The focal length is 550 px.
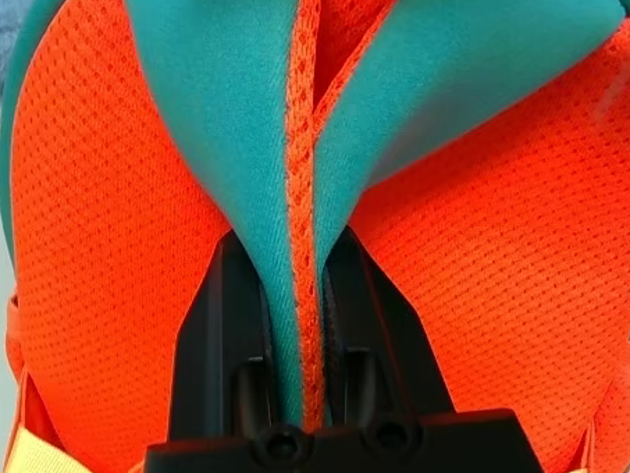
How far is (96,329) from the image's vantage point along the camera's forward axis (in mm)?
149

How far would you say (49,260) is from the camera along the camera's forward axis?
0.14 metres

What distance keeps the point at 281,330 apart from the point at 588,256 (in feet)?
0.27

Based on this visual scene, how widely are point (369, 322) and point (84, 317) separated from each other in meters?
0.09

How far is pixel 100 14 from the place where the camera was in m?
0.12

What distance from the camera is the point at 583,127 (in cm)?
12.2

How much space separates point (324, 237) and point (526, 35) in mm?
55

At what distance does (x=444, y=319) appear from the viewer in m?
0.15

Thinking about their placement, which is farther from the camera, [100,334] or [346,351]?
[100,334]

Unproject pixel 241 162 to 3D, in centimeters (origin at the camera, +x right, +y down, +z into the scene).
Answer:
(-1.3, -1.4, 9.9)

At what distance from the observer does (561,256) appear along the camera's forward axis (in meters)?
0.14

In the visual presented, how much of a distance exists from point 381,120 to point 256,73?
24mm

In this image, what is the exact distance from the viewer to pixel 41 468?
17.5cm

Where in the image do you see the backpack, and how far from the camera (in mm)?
[127,191], 129 mm

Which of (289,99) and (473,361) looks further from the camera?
(473,361)

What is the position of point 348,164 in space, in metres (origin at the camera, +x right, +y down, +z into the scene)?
(0.006, -0.013, 0.100)

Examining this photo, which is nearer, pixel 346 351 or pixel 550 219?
pixel 346 351

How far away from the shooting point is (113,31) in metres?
0.12
